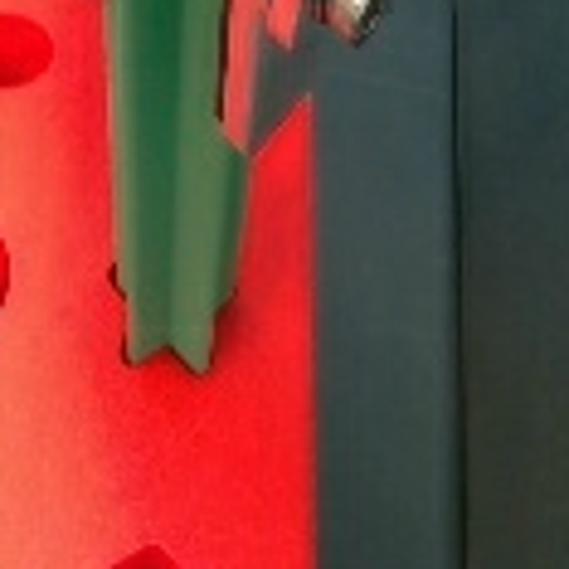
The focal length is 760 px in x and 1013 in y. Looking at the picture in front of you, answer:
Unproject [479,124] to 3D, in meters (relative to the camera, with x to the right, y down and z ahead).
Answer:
(0.076, -0.049, 0.316)

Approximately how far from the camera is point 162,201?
0.566 ft

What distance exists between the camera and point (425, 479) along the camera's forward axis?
27.2cm

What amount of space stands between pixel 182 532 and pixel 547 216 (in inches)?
6.13

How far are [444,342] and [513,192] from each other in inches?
1.91

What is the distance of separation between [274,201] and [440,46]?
5.38 inches

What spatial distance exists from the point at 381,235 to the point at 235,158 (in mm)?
151

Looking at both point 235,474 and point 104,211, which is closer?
point 235,474

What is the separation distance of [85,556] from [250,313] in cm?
7.0

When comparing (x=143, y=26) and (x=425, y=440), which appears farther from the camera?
(x=425, y=440)

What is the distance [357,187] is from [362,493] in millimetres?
92

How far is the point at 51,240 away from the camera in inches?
8.84

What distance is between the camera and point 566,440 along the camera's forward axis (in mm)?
251

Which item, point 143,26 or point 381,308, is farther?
point 381,308

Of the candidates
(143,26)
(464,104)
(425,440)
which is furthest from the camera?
(464,104)

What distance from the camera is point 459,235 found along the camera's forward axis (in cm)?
30.9

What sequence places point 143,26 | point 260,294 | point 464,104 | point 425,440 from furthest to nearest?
point 464,104 > point 425,440 > point 260,294 > point 143,26

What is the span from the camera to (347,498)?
0.265 meters

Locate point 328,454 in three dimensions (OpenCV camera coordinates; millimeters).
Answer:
(14, 42, 269)

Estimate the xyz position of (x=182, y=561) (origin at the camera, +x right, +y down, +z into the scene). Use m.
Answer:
(-0.027, 0.053, 0.199)

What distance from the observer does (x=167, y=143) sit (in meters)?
0.159

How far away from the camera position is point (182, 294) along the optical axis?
0.198 m

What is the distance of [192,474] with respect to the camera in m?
0.207
